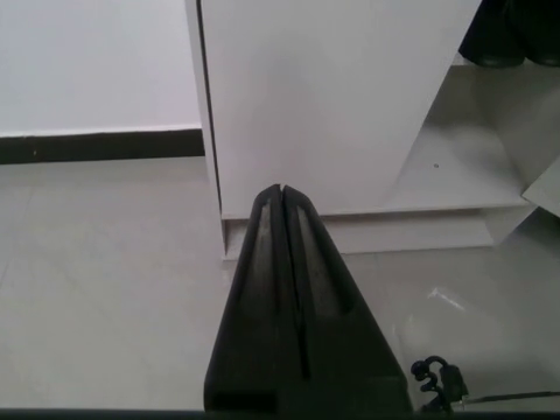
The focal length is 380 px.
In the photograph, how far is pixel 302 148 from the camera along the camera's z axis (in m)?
0.511

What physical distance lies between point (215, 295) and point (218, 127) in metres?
0.351

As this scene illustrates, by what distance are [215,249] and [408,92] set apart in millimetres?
457

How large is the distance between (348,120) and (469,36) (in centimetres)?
20.4

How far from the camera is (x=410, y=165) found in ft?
2.313

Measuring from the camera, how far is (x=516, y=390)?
64.6 cm

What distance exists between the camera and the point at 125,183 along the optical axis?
813 millimetres

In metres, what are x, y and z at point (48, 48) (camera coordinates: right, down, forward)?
(-0.412, -0.288, 0.642)

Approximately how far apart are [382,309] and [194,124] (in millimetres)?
528

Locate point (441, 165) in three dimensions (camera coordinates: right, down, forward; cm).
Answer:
(28.9, -8.1, 71.0)

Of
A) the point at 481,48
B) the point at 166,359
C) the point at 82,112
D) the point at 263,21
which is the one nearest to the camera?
the point at 263,21

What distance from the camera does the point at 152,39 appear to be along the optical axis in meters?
0.654

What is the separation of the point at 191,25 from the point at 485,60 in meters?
0.371

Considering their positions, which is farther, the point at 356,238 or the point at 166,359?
the point at 356,238

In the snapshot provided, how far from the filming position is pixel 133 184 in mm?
813

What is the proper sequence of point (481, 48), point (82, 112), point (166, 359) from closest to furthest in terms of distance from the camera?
point (481, 48) < point (166, 359) < point (82, 112)

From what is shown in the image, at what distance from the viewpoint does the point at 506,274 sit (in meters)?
0.777

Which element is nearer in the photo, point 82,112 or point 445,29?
point 445,29

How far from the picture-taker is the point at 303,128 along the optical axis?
0.486m

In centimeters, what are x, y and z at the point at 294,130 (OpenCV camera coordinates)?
(1.7, -10.1, 48.3)

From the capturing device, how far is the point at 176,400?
0.586 metres

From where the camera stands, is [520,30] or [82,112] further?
[82,112]

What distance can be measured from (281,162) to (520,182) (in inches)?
17.83
